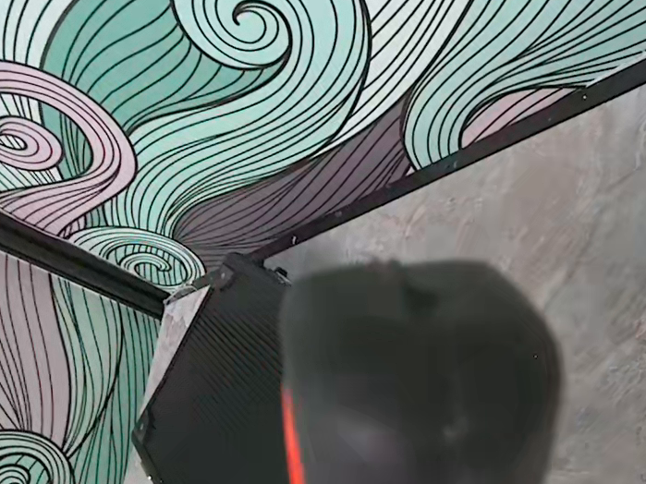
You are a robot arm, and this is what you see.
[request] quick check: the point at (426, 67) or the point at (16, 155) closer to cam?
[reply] point at (426, 67)
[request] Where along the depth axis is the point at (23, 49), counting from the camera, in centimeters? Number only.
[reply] 55.9
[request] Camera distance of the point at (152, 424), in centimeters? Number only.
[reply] 59.1
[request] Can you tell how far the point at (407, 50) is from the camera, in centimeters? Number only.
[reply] 49.9
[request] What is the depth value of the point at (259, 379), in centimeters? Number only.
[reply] 50.5
